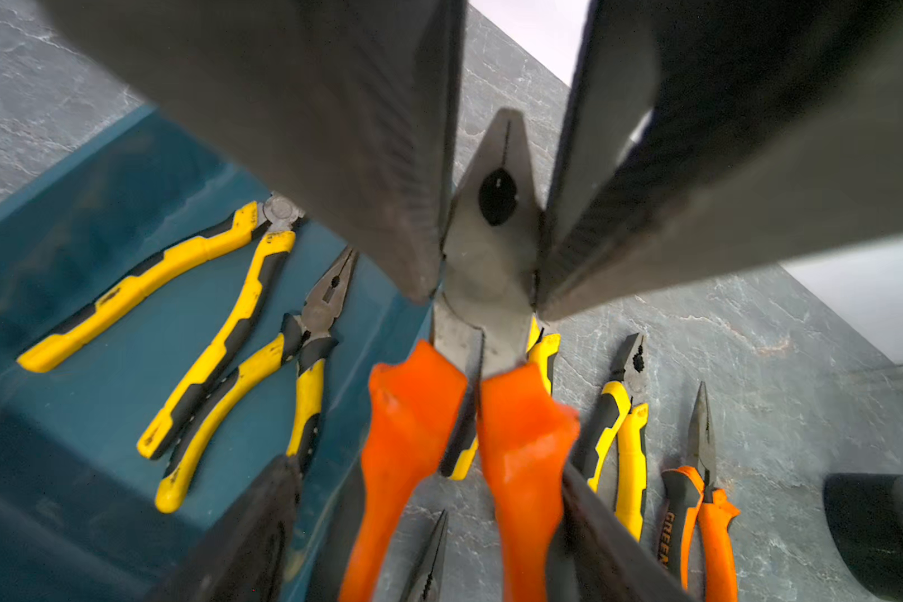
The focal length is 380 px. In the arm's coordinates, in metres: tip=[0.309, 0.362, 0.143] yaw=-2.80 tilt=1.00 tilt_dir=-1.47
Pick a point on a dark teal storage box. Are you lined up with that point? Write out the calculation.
Dark teal storage box: pixel (18, 517)
Going straight down, the gripper lands at: (416, 479)
Error right in the picture ~ -0.125 m
Error up in the picture ~ -0.015 m
Picture right, in the arm's axes = (cos(yaw), sin(yaw)) = (cos(-2.80), sin(-2.80)) = (-0.942, -0.335)
Picture up, in the arm's axes = (-sin(yaw), cos(yaw)) = (0.335, -0.942)
Move = error right * picture right + error up * picture up = -0.125 * (-0.942, -0.335) + (-0.015) * (0.335, -0.942) = (0.113, 0.056) m
New position = tip + move = (0.309, 0.362) + (0.113, 0.056) = (0.422, 0.418) m
Distance to move = sqrt(0.113**2 + 0.056**2) = 0.126 m
Lined up (within 0.02 m)? 0.126 >= 0.02, so no
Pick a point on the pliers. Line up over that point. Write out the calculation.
Pliers: pixel (305, 340)
Going straight down, the gripper lands at: (416, 479)
Error right in the picture ~ -0.026 m
Error up in the picture ~ 0.065 m
Picture right, in the arm's axes = (cos(yaw), sin(yaw)) = (cos(-2.80), sin(-2.80)) = (-0.942, -0.335)
Picture up, in the arm's axes = (-sin(yaw), cos(yaw)) = (0.335, -0.942)
Move = error right * picture right + error up * picture up = -0.026 * (-0.942, -0.335) + 0.065 * (0.335, -0.942) = (0.046, -0.053) m
New position = tip + move = (0.309, 0.362) + (0.046, -0.053) = (0.355, 0.309) m
Distance to move = sqrt(0.046**2 + (-0.053)**2) = 0.070 m
Lined up before the move (within 0.02 m)? 0.070 >= 0.02, so no
